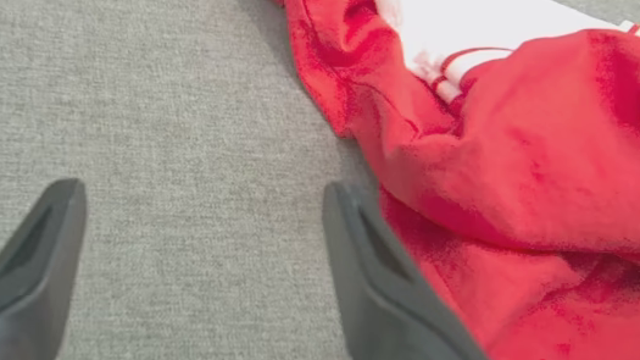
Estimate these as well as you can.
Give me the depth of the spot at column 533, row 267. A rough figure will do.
197 millimetres

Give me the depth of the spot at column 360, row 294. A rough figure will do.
88 millimetres

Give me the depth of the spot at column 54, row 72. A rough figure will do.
193 millimetres

